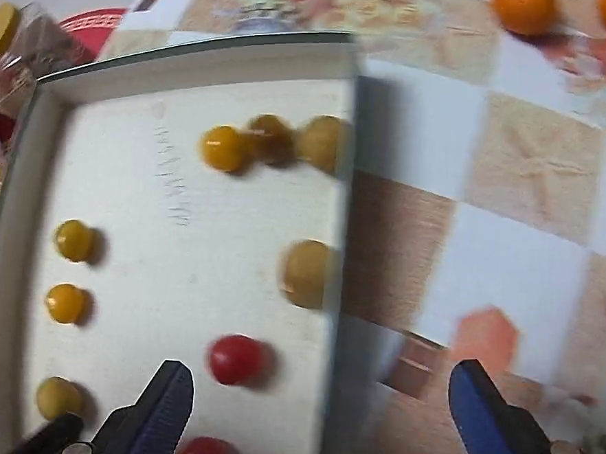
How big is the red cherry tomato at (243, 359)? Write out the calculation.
True span ≈ 2.3 cm
Endpoints: (208, 359), (263, 359)
Apparent span = 263 - 208 = 55 px
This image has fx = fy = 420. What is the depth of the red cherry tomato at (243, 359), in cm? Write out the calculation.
Distance from the camera = focal length * true span / apparent span = 420 * 2.3 / 55 = 17.6 cm
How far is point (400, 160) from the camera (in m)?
0.193
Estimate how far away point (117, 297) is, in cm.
20.6
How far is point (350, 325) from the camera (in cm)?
18.5
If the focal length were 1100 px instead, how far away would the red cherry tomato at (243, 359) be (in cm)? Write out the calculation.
Distance from the camera = focal length * true span / apparent span = 1100 * 2.3 / 55 = 46.0 cm
